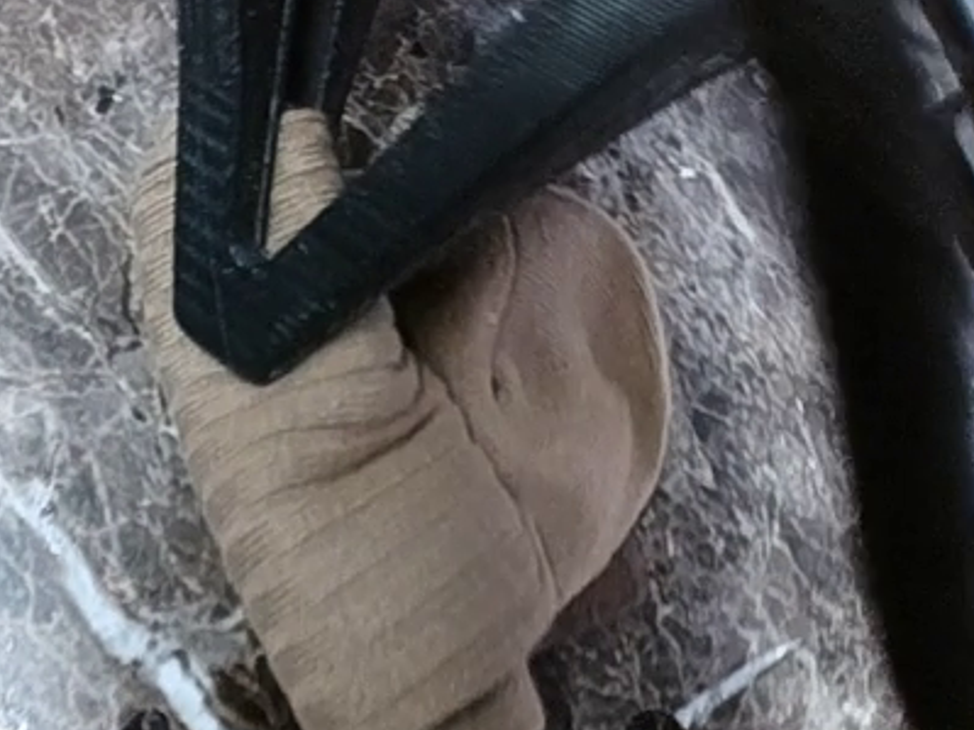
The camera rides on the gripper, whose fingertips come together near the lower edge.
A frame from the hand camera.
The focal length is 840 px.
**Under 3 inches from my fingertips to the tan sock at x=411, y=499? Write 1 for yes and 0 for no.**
1

